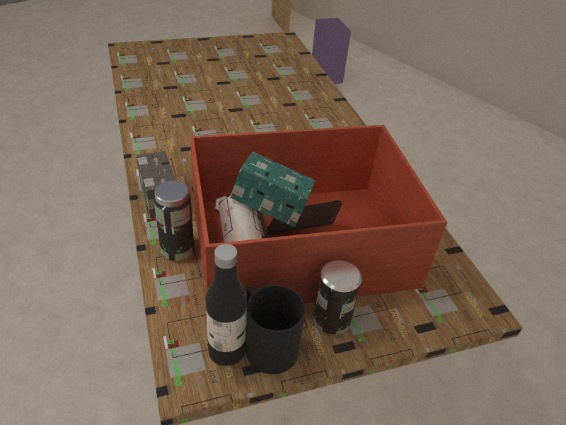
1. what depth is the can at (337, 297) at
Around 31.3in.
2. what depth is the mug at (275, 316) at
Around 33.2in.
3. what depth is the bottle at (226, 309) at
Around 28.1in.
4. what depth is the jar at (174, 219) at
Around 35.0in.
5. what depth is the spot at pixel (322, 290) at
Around 31.9in.
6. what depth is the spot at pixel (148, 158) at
Around 42.4in.
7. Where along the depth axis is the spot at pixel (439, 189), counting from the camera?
Around 93.6in.
